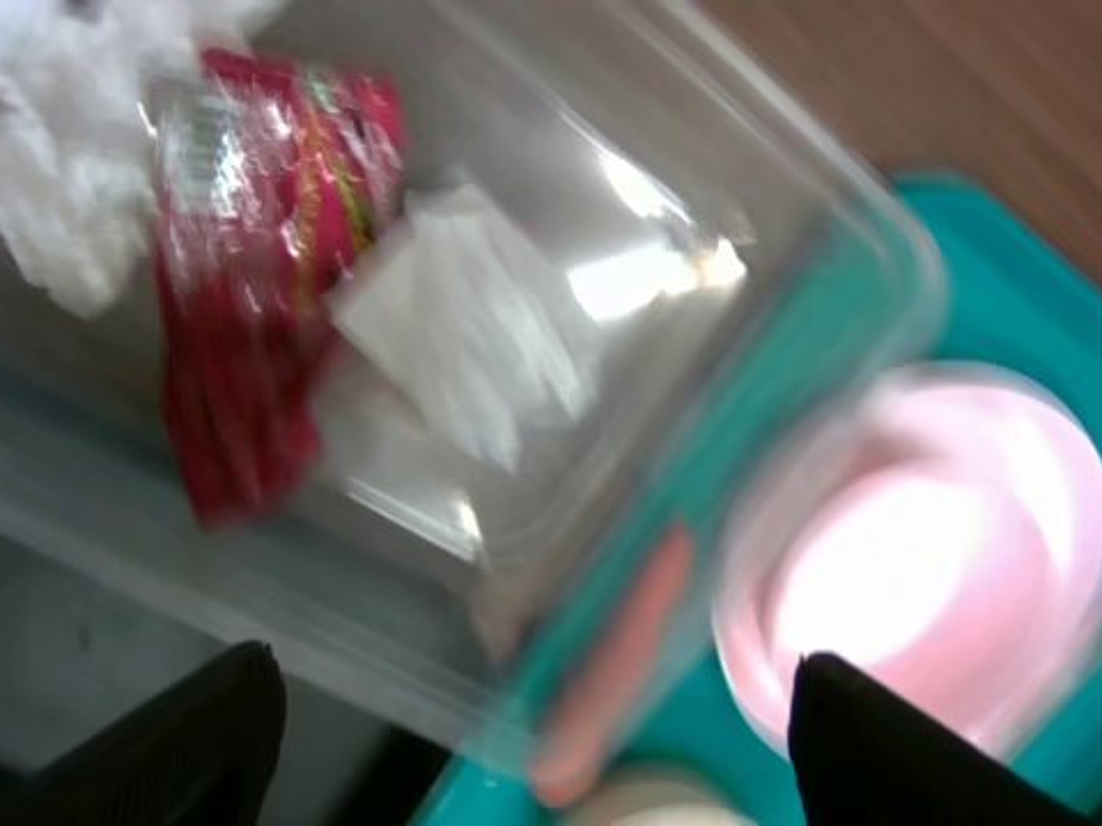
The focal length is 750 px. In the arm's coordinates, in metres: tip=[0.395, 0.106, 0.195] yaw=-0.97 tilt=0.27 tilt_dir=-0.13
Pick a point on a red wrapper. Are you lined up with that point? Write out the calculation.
Red wrapper: at (285, 138)
Going straight down, the gripper lands at: (453, 408)
Gap right in the picture ≈ -0.047 m
Gap up in the picture ≈ 0.078 m
Picture right, in the arm's axes = (cos(yaw), sin(yaw)) = (cos(-0.97), sin(-0.97)) = (0.565, -0.825)
Picture up, in the arm's axes = (-sin(yaw), cos(yaw)) = (0.825, 0.565)
Move = gap right × picture right + gap up × picture up = -0.047 × (0.565, -0.825) + 0.078 × (0.825, 0.565) = (0.038, 0.083) m
Goal = tip + move = (0.395, 0.106) + (0.038, 0.083) = (0.433, 0.189) m
Length of the move = √(0.038² + 0.083²) = 0.091 m
Lined up (within 0.02 m)? 0.091 ≥ 0.02, so no
